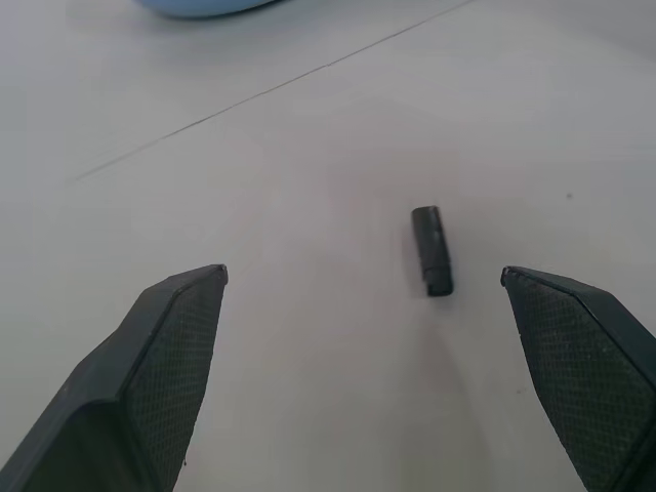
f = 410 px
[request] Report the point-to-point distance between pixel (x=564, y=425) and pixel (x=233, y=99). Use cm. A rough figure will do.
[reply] 22
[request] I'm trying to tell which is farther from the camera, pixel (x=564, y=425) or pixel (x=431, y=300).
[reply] pixel (x=431, y=300)
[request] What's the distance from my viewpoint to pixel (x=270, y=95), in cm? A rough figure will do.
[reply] 23
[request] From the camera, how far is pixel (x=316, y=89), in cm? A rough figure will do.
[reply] 22
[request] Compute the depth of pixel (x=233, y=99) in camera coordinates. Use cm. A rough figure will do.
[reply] 23
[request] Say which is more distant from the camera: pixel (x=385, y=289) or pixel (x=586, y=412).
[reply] pixel (x=385, y=289)
